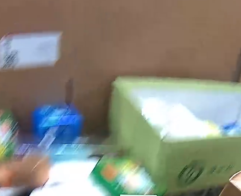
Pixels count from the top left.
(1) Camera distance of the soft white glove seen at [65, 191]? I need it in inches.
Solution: 9.7
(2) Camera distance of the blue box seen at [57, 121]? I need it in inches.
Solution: 13.7
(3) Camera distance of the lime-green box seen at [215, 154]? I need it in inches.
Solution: 12.1
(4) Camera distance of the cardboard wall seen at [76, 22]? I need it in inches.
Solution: 13.8
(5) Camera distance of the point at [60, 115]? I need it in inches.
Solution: 14.2
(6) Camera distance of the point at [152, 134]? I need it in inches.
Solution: 11.6
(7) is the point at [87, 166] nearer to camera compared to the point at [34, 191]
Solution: no
